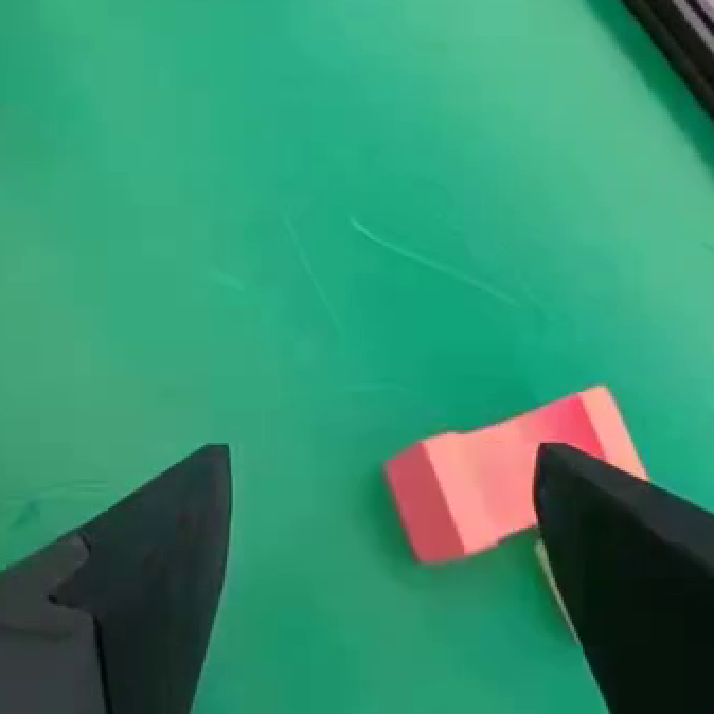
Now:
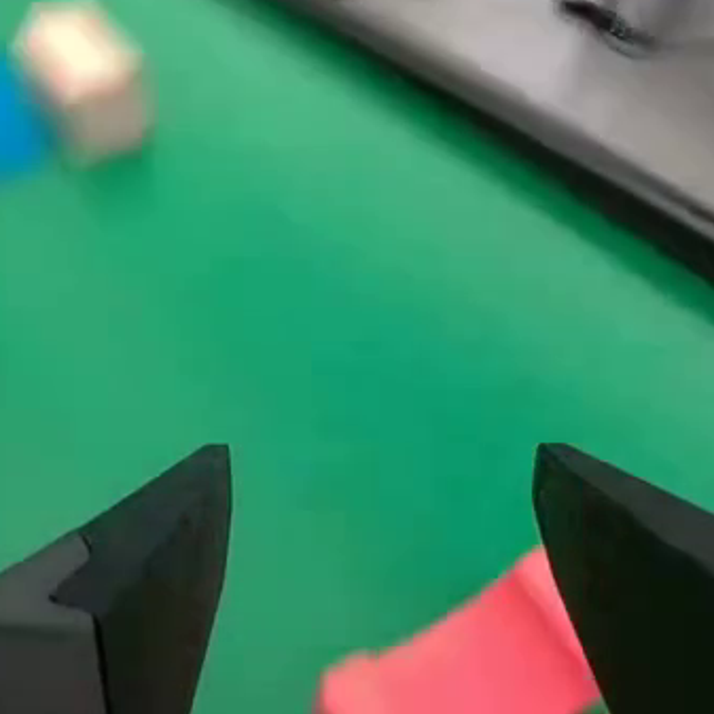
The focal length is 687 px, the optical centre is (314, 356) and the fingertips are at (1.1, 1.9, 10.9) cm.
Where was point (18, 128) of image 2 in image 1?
out of view
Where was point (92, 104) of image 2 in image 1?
out of view
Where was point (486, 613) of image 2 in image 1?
[552, 420]
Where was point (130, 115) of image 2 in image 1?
out of view
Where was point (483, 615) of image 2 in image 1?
[549, 421]
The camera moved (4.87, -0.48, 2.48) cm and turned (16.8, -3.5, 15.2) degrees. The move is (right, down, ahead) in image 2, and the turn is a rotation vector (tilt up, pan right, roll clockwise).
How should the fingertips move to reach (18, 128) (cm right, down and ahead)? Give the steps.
In image 1: out of view, so can't triangulate
Depth by eye ≈ 27.0 cm
Right of the camera = (x − centre x) × depth / focal length = (18 − 314) × 27.0 / 687 = -11.6 cm
Down from the camera = (y − centre y) × depth / focal length = (128 − 356) × 27.0 / 687 = -9.0 cm
Offset = (right, down, depth) − fingertips = (-11.6, -9.0, 27.0) − (1.1, 1.9, 10.9) = (-12.7, -10.9, 16.1) cm
Between the fingers? no
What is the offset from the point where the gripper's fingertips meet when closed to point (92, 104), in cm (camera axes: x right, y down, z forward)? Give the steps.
In image 1: out of view, so can't triangulate
Depth by eye ≈ 26.3 cm
Right of the camera = (x − centre x) × depth / focal length = (92 − 314) × 26.3 / 687 = -8.5 cm
Down from the camera = (y − centre y) × depth / focal length = (104 − 356) × 26.3 / 687 = -9.6 cm
Offset = (right, down, depth) − fingertips = (-8.5, -9.6, 26.3) − (1.1, 1.9, 10.9) = (-9.6, -11.5, 15.4) cm
Between the fingers? no
